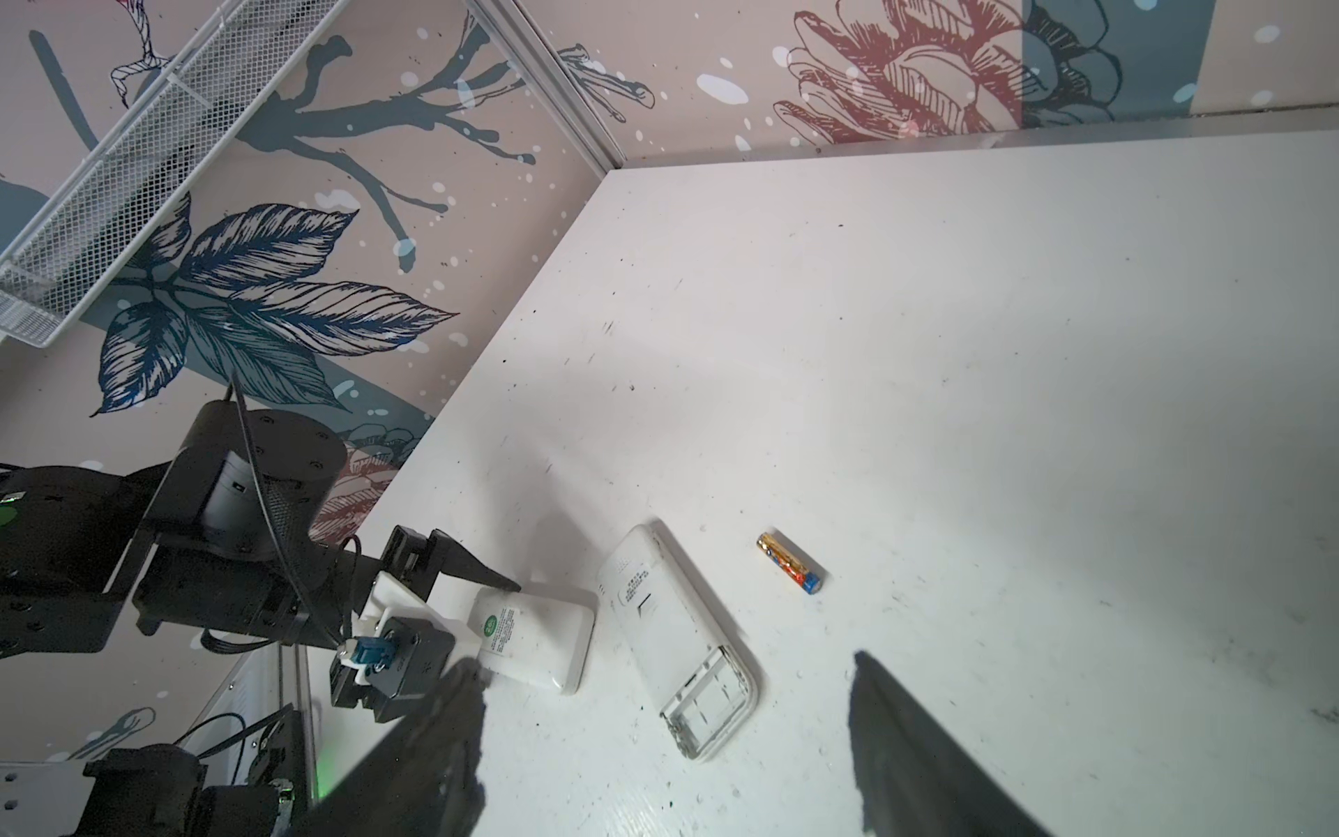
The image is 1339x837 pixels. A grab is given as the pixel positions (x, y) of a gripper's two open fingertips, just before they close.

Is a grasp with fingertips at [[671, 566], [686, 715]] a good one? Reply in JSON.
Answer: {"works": false, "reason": "too_narrow"}

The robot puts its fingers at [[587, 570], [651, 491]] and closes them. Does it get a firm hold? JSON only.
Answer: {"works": false, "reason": "misses"}

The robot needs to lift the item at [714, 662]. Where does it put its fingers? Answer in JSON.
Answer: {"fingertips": [[631, 670], [713, 582]]}

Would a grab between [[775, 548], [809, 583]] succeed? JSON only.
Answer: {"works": false, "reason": "too_narrow"}

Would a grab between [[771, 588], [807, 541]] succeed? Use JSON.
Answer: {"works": true}

